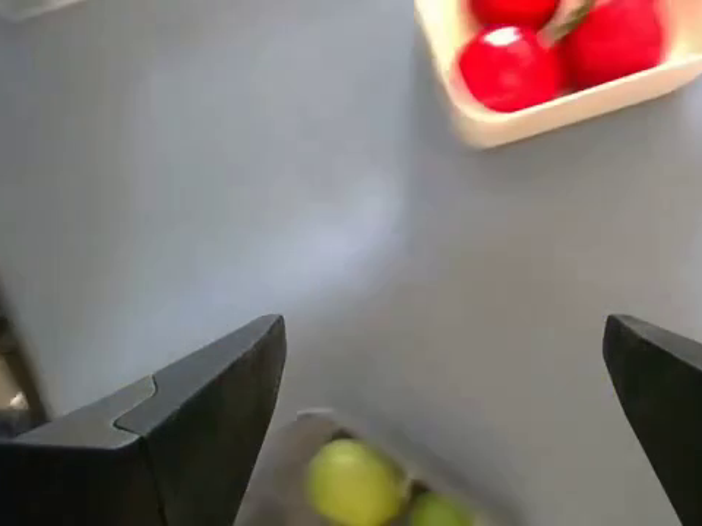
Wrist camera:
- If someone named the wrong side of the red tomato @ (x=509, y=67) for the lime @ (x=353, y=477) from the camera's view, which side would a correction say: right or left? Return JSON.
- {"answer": "left"}
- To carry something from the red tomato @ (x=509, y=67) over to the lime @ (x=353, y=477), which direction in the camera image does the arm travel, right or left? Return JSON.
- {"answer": "left"}
